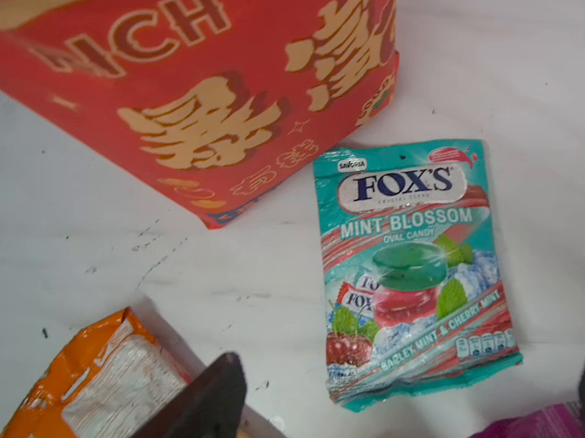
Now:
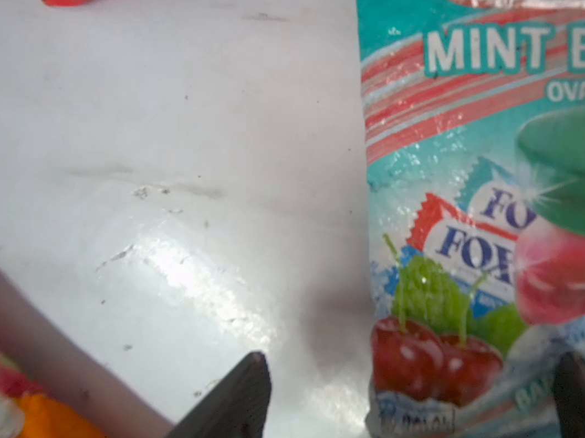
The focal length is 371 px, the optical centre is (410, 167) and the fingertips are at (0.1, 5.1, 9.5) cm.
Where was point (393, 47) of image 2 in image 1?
[330, 230]
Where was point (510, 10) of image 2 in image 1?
[369, 213]
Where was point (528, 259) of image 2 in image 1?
[377, 301]
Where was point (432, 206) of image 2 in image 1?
[345, 286]
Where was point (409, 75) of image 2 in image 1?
[335, 239]
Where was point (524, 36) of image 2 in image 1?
[373, 221]
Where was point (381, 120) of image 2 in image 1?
[327, 257]
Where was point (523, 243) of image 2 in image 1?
[375, 295]
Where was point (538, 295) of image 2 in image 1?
[381, 314]
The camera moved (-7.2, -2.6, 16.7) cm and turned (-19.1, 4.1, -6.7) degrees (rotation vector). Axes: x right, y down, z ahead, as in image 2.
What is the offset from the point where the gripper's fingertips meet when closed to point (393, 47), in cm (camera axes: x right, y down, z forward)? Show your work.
In image 1: (330, 230)
Lens distortion: small
Without the rotation = (330, 230) rotated by (19.1, -4.1, 6.7) degrees = (302, 94)
Disparity in x = 302 - 393 = -91 px
Pixels from centre = 302 - 410 = -108 px
Depth = (focal length * move right - pixels from centre * move ahead) / disparity = (371 * (-7.2) - (-108) * 16.7) / (-91) = (-2671.2 - (-1803.6)) / (-91) = -867.6 / (-91) = 9.5 cm
Right of the camera ~ -0.4 cm
Down from the camera ~ -2.9 cm
From the fingertips = (right, down, depth) - fingertips = (-0.4, -2.9, 9.5) - (0.1, 5.1, 9.5) = (-0.5, -8.0, 0.0) cm
If I closed now, would that point be between the fingertips? no
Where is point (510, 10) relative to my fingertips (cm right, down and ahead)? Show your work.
In image 1: (369, 213)
Lens distortion: small
Without the rotation = (369, 213) rotated by (19.1, -4.1, 6.7) degrees = (343, 81)
Disparity in x = 343 - 510 = -167 px
Pixels from centre = 343 - 410 = -67 px
Depth = (focal length * move right - pixels from centre * move ahead) / disparity = (371 * (-7.2) - (-67) * 16.7) / (-167) = (-2671.2 - (-1118.9)) / (-167) = -1552.3 / (-167) = 9.3 cm
Right of the camera ~ 2.5 cm
Down from the camera ~ -3.7 cm
From the fingertips = (right, down, depth) - fingertips = (2.5, -3.7, 9.3) - (0.1, 5.1, 9.5) = (2.4, -8.8, -0.2) cm
If I closed now, would that point be between the fingertips? no
